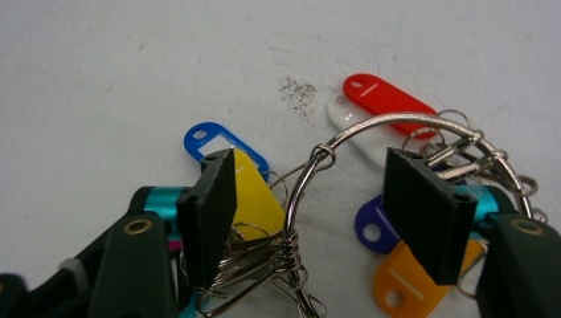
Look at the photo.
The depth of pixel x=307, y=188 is 12.9cm.
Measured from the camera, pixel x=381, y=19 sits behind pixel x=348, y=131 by 2.7cm.
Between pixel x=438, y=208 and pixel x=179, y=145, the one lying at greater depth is pixel x=179, y=145.
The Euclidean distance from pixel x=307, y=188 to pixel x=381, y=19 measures 10.3cm.
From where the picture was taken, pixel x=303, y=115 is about 14.2cm away.
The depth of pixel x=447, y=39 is 14.4cm.
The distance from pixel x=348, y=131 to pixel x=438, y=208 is 6.8cm.
